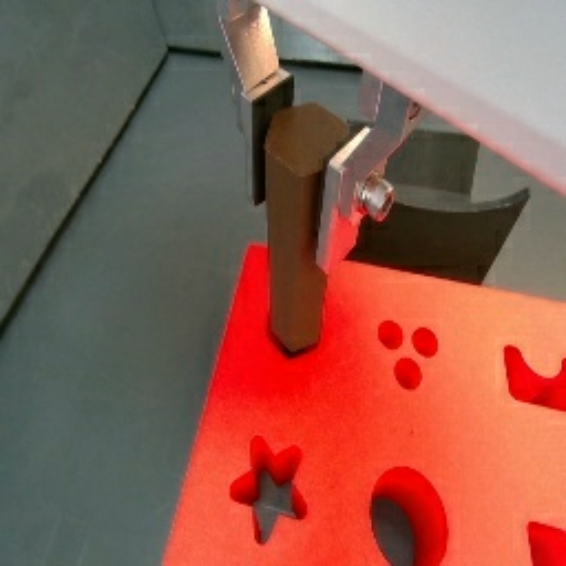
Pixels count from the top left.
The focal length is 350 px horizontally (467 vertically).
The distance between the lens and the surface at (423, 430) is 18.0 cm.
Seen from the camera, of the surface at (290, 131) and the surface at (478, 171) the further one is the surface at (478, 171).
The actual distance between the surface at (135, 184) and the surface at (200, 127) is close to 9.0 cm.
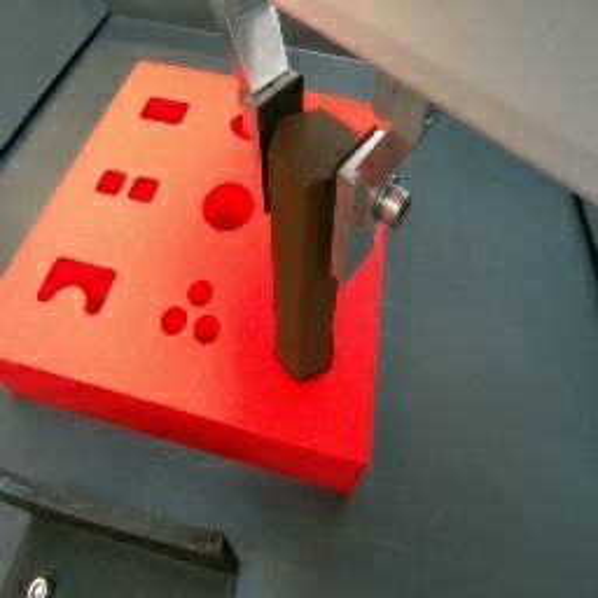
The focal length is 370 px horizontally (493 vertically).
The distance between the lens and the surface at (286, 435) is 18.8 cm.
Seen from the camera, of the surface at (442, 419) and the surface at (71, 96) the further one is the surface at (71, 96).
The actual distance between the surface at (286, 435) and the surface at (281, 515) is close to 5.2 cm.
